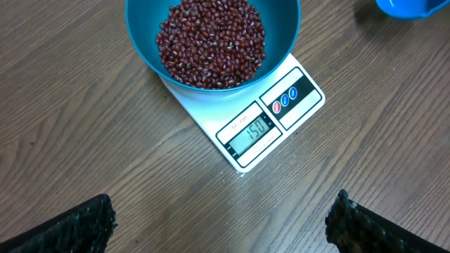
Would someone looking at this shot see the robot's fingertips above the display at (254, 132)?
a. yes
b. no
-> b.
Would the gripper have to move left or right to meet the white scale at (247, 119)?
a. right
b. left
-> a.
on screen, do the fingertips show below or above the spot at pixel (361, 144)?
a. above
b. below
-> b.
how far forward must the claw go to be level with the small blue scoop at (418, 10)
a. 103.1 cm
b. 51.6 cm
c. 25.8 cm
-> c.
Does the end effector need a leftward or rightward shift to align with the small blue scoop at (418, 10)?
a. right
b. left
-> a.
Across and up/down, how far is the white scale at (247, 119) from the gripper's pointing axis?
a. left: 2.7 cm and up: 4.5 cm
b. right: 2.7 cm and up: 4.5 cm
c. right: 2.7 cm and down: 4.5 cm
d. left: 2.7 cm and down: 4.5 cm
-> c.
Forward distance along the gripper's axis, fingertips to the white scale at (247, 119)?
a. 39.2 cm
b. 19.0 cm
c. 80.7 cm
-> b.
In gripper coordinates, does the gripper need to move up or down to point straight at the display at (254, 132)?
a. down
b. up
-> a.
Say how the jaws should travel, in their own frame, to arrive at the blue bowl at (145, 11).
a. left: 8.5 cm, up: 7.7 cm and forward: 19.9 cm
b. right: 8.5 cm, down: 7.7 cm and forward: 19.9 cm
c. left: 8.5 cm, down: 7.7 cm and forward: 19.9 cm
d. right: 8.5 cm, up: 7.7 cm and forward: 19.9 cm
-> a.
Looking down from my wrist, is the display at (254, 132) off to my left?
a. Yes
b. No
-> b.
